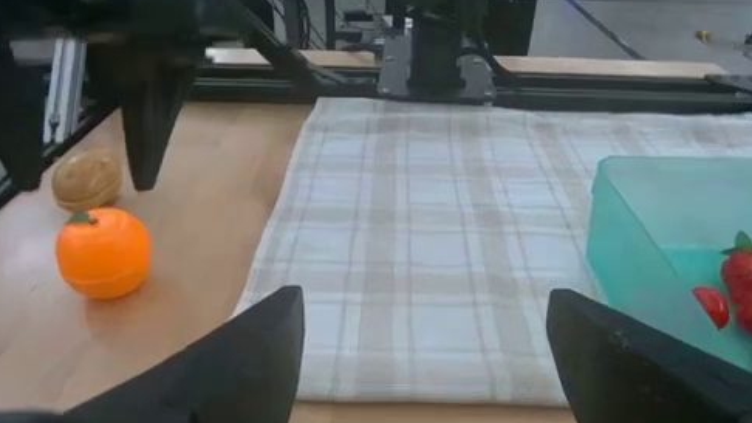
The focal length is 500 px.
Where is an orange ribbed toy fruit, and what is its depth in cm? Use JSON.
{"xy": [104, 240], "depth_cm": 29.3}
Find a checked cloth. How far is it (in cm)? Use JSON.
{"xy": [424, 236], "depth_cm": 36.3}
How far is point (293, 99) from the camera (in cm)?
55.4
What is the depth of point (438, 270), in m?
0.334
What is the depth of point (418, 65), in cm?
53.9
